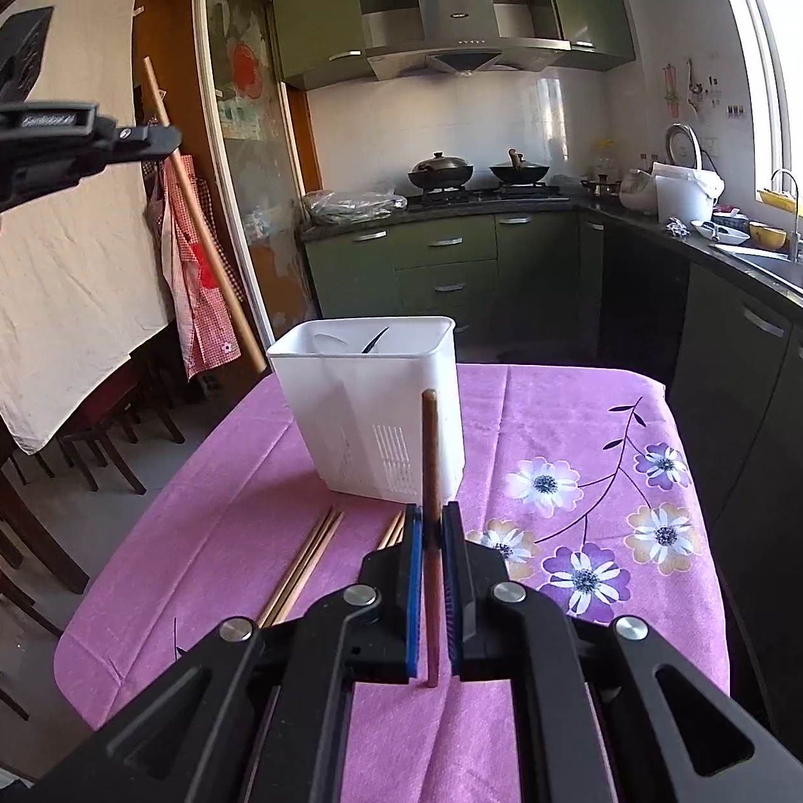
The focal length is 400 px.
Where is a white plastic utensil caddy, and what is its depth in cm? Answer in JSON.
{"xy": [355, 403], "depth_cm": 29.3}
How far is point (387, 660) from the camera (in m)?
0.07
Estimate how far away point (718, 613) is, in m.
0.21
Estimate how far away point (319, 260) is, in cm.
169.8
